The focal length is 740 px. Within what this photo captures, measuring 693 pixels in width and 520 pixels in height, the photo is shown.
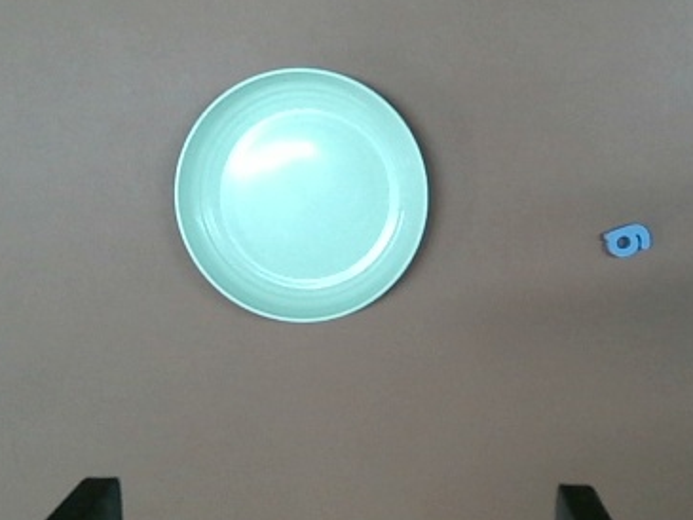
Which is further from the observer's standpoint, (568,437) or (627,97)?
(568,437)

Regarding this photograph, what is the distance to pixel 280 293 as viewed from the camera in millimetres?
604

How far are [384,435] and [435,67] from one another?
0.309 meters

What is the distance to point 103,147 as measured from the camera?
0.611 meters

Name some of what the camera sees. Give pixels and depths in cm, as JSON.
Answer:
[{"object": "green plate", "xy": [302, 194], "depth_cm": 59.8}]

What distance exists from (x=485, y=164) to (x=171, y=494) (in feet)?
1.279

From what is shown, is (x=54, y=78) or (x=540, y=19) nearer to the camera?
(x=540, y=19)

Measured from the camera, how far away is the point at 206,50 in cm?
59.3

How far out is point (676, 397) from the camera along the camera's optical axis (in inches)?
23.73

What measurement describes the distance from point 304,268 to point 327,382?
0.100m

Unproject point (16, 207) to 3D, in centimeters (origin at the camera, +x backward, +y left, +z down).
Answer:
(-62.4, 27.4, -4.4)

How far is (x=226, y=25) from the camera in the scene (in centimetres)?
58.8

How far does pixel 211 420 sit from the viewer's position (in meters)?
0.638

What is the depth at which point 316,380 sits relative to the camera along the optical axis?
62.5cm

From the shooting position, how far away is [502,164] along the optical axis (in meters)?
0.586

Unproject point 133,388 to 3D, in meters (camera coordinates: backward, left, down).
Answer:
(-0.640, 0.180, 0.109)

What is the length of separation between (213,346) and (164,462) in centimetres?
11.3
